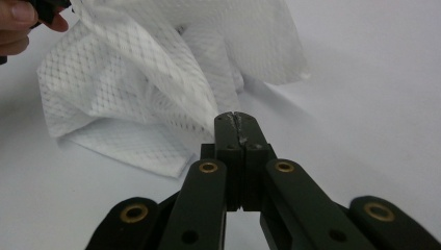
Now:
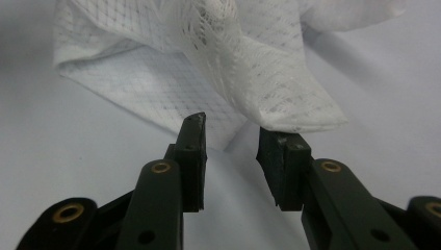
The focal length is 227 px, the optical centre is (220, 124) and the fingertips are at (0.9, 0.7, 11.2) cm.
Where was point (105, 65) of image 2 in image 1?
[94, 130]
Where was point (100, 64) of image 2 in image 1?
[89, 128]
